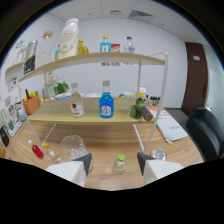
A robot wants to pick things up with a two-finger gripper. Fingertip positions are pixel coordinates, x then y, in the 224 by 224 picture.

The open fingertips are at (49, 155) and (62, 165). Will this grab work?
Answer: No

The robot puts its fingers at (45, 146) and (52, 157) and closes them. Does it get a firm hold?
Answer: Yes

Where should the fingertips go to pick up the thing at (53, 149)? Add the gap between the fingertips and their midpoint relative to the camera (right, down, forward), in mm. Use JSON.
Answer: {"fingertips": [[44, 148], [57, 150]], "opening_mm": 59, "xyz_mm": [-215, 130, 227]}

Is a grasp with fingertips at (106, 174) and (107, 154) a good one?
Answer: No

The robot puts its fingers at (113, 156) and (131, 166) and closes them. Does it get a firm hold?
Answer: Yes

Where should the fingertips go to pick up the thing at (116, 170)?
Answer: [[111, 170], [128, 157]]

